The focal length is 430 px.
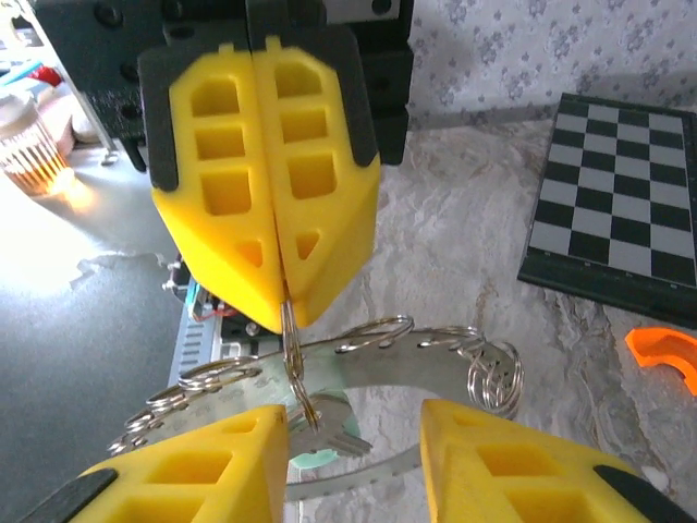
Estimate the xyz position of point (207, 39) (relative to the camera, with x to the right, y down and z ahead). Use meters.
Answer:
(-0.035, -0.055, 0.104)

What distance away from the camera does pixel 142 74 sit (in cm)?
9.7

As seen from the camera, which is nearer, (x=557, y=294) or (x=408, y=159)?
(x=557, y=294)

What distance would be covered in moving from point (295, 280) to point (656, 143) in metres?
0.65

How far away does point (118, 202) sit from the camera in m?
0.60

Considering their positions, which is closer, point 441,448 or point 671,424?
point 441,448

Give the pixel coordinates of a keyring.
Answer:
(430, 341)

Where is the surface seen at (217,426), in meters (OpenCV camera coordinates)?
(-0.025, 0.031, 0.079)

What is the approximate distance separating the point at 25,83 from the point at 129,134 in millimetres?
853

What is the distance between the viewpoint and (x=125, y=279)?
51.2 centimetres

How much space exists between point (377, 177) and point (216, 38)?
0.181ft

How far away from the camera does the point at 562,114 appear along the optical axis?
615 millimetres

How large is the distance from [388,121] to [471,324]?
13.28 inches

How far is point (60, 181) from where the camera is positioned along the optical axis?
2.053 ft

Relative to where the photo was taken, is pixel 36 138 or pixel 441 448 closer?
pixel 441 448

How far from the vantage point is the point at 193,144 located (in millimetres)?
93

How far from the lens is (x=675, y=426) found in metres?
0.37

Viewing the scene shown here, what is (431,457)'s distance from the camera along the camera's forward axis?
8.4 centimetres

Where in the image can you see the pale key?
(317,455)
